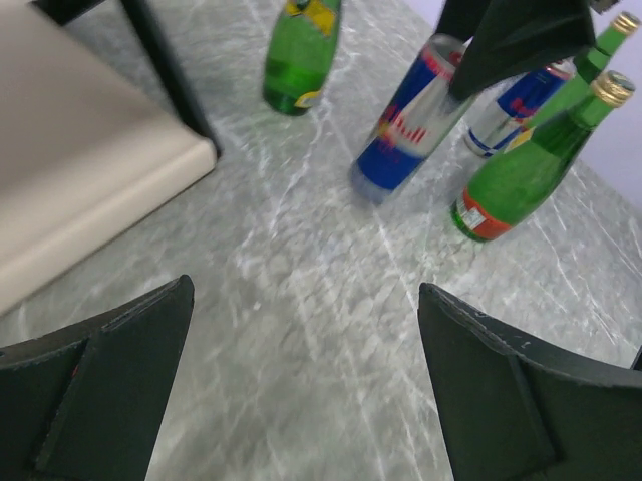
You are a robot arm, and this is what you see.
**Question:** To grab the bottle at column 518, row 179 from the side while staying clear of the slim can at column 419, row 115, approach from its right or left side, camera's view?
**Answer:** Right.

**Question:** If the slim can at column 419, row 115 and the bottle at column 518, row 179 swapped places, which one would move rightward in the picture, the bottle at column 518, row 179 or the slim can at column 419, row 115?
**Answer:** The slim can.

